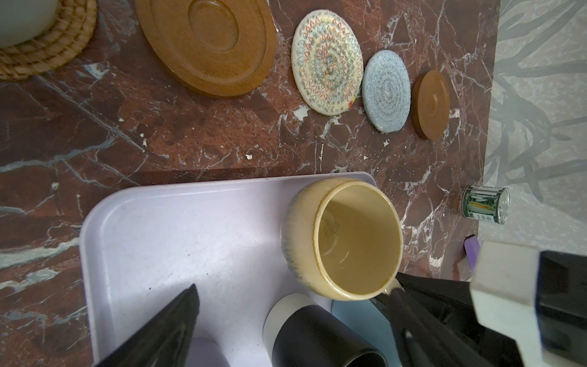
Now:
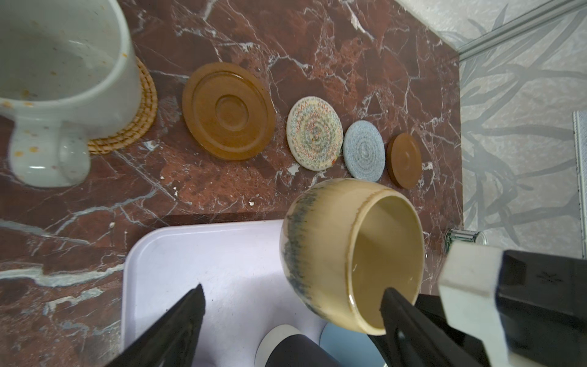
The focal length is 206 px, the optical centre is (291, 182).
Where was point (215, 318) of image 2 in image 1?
[212, 293]
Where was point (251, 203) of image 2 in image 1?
[249, 156]
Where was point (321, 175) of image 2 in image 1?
[335, 122]
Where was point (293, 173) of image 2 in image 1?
[300, 118]
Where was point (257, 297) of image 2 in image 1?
[261, 267]
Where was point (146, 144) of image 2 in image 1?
[88, 68]
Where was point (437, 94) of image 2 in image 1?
[474, 21]
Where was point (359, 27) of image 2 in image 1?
out of view
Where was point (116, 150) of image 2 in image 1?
[40, 75]
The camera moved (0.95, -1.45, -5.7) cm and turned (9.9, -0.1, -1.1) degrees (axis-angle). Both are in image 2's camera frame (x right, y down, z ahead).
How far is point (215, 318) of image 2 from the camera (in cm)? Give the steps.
Same point in image 1: (212, 293)
Lens distortion: small, but non-square pixels can throw off triangulation
Estimated depth ≈ 23.4 cm
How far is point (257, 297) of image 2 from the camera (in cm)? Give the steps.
Same point in image 1: (261, 267)
Lens distortion: small, but non-square pixels can throw off triangulation
Estimated depth ≈ 26.0 cm
